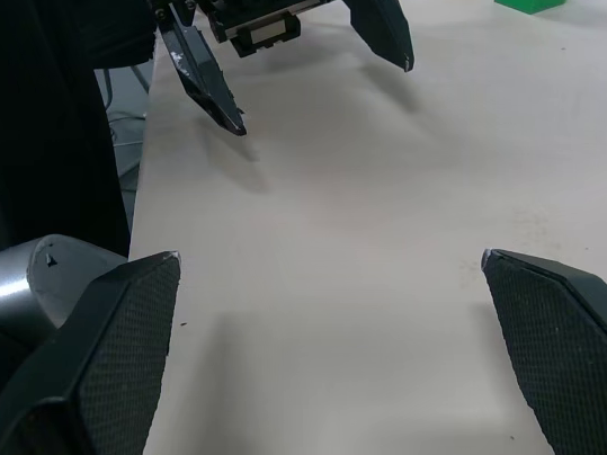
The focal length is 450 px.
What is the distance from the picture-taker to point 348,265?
0.142m

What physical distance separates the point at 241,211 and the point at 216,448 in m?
0.083

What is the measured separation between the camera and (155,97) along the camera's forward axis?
0.738 feet

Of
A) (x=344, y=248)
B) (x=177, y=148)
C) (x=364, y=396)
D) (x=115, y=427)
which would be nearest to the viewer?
(x=115, y=427)

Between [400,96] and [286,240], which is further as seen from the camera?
[400,96]

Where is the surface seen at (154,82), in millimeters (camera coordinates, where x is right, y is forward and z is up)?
(-81, 236, 79)

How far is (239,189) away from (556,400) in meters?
0.126

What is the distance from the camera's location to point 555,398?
7.6 centimetres

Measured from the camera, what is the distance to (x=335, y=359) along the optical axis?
119 millimetres

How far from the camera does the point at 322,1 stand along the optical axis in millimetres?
219

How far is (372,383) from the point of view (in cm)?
11.4

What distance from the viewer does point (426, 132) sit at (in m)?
0.190

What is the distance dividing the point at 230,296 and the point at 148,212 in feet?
0.180

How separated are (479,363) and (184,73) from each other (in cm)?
14.9

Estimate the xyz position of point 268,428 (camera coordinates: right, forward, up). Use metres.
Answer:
(-0.009, 0.108, -0.049)

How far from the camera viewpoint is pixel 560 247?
0.463ft

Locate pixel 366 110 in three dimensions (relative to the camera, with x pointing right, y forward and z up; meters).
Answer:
(0.029, 0.205, 0.054)

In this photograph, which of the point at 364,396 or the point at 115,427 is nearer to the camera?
the point at 115,427

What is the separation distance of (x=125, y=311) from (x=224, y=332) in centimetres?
6.0

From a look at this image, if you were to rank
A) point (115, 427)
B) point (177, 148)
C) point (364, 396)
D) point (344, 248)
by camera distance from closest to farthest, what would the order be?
point (115, 427), point (364, 396), point (344, 248), point (177, 148)

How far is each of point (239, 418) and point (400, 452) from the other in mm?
39

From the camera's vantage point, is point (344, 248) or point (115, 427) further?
point (344, 248)

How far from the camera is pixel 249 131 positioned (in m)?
0.199
